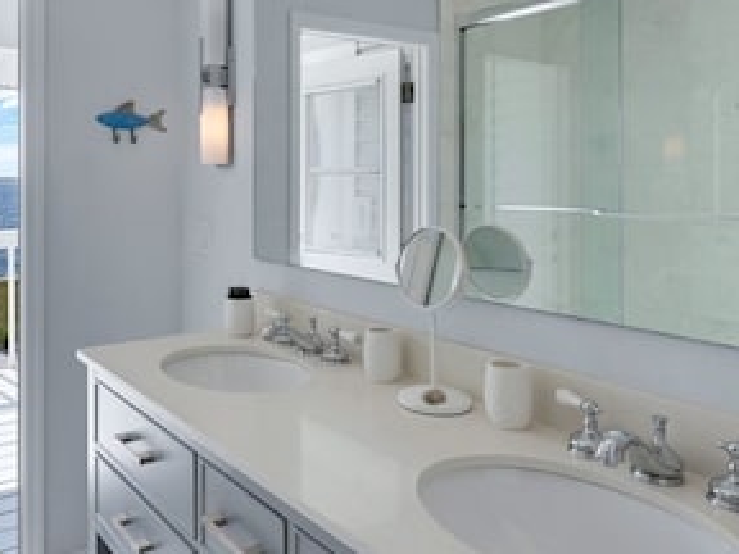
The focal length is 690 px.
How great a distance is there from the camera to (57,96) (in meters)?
2.18

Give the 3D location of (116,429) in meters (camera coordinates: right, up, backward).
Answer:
(-0.62, -0.36, -1.65)

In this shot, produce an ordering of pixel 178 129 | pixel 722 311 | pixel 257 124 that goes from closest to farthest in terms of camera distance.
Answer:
pixel 722 311 < pixel 257 124 < pixel 178 129

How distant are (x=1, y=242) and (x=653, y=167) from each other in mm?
4100

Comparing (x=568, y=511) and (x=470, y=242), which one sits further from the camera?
(x=470, y=242)

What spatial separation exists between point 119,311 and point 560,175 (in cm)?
167

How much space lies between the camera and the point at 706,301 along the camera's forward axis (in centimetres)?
126

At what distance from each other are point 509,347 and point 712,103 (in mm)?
605

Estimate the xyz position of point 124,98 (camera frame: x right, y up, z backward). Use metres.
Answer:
(-0.90, 0.65, -2.35)

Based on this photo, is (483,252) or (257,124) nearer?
(483,252)

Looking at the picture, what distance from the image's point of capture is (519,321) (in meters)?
1.52

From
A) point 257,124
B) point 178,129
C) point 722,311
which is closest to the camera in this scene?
point 722,311

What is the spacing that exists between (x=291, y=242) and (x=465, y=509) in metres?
1.08

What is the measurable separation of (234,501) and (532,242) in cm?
78

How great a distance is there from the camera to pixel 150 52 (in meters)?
2.40

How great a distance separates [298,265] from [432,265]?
1.92 feet

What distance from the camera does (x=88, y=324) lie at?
2372 millimetres

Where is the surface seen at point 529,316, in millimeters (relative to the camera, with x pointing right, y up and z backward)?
(309, -67, -1508)

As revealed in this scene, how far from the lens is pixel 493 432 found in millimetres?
1401

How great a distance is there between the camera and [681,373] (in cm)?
129

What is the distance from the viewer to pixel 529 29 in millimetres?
1458

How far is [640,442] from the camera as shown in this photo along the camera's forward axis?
4.11 ft

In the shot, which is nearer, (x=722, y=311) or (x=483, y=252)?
(x=722, y=311)
